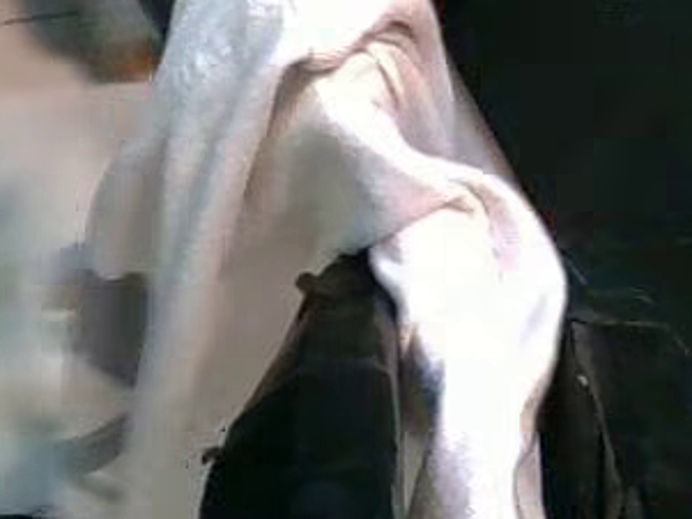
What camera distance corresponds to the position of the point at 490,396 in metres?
0.082

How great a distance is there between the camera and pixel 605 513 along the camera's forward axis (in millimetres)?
68

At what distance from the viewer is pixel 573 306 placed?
8.4 cm

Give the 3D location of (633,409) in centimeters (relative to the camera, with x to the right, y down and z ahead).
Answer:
(2.2, 1.2, 7.3)

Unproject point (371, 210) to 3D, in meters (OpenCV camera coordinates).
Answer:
(0.002, -0.005, 0.089)

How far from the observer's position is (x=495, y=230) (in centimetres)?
9.0

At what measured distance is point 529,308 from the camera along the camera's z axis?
0.276ft

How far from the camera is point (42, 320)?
93.2 centimetres

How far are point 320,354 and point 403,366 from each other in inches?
0.41

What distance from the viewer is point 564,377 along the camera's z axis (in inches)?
3.10

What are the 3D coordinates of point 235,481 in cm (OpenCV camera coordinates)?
(-0.8, 1.6, 7.0)

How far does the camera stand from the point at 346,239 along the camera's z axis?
9.1 centimetres

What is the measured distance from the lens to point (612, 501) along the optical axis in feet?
0.223
